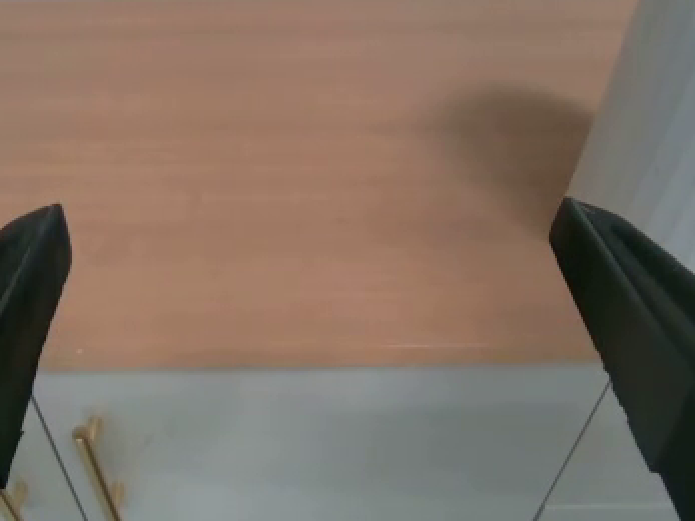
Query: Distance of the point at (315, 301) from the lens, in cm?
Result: It's about 42.6 centimeters away.
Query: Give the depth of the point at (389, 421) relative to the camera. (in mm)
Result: Roughly 481 millimeters from the viewpoint.
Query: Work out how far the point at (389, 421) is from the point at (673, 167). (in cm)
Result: Straight line: 24.4 centimeters.
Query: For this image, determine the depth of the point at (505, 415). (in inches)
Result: About 19.4 inches from the camera.
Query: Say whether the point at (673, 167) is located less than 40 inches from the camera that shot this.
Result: Yep
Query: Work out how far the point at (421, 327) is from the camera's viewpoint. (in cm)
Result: Close to 41.6 centimeters.
